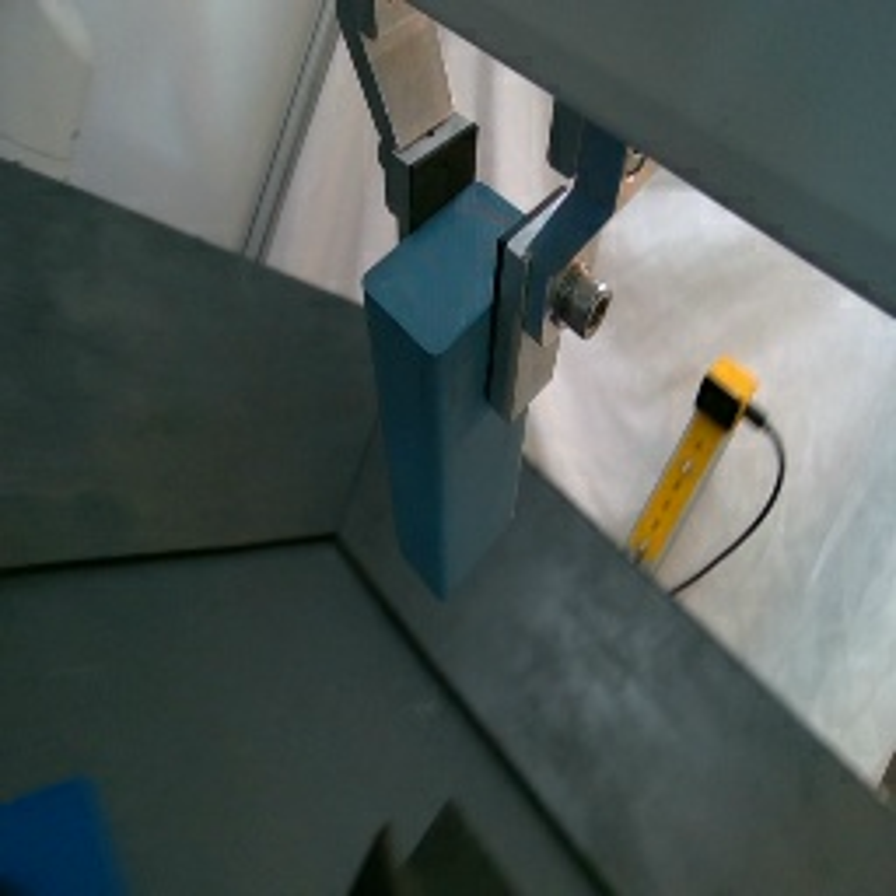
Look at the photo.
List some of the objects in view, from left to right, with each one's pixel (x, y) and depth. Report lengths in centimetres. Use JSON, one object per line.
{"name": "bright blue object", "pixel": [453, 460], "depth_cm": 14.4}
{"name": "yellow power strip", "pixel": [726, 390], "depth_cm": 53.0}

